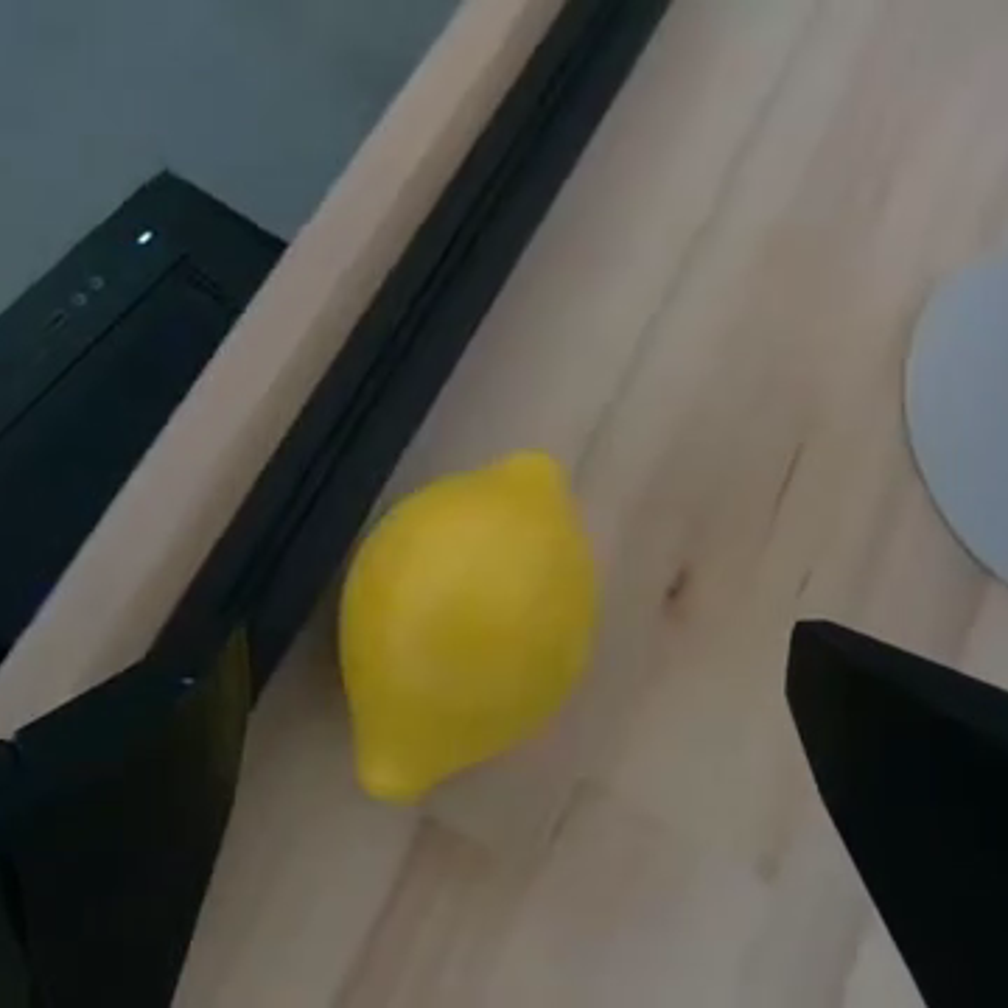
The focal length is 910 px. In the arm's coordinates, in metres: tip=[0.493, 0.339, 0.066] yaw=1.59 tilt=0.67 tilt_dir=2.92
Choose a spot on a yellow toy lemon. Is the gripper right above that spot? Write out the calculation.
Yellow toy lemon: pixel (471, 597)
Where the gripper would land: (464, 701)
Gap right in the picture ≈ 0.000 m
Gap up in the picture ≈ 0.015 m
Picture right, in the arm's axes = (cos(yaw), sin(yaw)) = (cos(1.59), sin(1.59)) = (-0.019, 1.000)
Picture up, in the arm's axes = (-sin(yaw), cos(yaw)) = (-1.000, -0.019)
Move = gap right × picture right + gap up × picture up = 0.000 × (-0.019, 1.000) + 0.015 × (-1.000, -0.019) = (-0.015, 0.000) m
Goal = tip + move = (0.493, 0.339) + (-0.015, 0.000) = (0.478, 0.339) m
Distance to move = √((-0.015)² + 0.000²) = 0.015 m
Lined up (within 0.02 m)? 0.015 < 0.02, so yes
